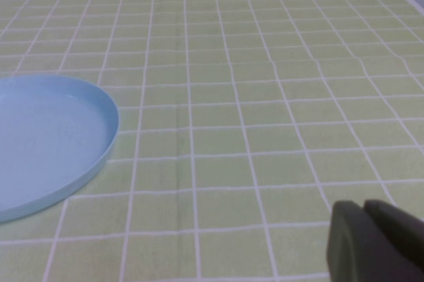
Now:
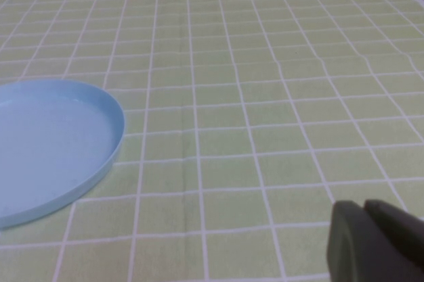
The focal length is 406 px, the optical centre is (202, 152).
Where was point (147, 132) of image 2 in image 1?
[141, 130]
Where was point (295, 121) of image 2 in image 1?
[290, 121]
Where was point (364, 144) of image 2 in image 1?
[357, 145]
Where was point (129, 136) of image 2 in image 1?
[123, 134]
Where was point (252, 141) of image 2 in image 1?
[246, 140]
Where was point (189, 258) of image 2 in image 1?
[182, 256]
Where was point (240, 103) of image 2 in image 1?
[235, 102]
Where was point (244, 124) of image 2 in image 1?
[238, 124]
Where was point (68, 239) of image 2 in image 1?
[60, 236]
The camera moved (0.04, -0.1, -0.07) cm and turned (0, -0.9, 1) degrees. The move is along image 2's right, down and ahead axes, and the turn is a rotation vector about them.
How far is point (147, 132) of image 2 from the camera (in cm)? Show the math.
Match in image 1: (141, 130)
Lens distortion: small
Without the rotation = (141, 130) rotated by (0, 0.9, -1) degrees = (147, 131)
Shift in y = 131 - 132 = -1 px, too small to triangulate
Depth by eye: about 37.1 cm
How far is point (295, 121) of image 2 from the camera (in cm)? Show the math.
Match in image 1: (290, 121)
Lens distortion: small
Without the rotation = (290, 121) rotated by (0, 0.9, -1) degrees = (296, 119)
Shift in y = 119 - 121 = -2 px, too small to triangulate
Depth by eye: about 37.8 cm
